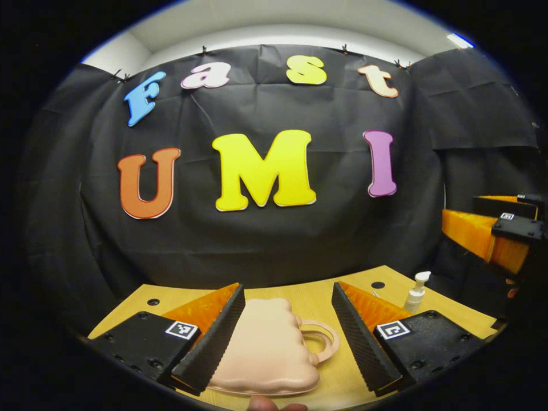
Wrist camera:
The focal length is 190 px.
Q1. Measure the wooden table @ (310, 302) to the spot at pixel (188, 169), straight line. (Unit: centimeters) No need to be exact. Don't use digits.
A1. sixty-three centimetres

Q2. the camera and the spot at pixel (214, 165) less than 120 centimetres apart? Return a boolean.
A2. true

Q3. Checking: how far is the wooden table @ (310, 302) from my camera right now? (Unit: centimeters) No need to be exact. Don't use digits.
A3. forty-nine centimetres

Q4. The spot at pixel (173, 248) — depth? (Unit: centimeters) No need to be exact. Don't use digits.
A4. fifty-four centimetres

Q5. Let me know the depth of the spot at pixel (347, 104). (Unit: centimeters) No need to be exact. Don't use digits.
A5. fifty-six centimetres

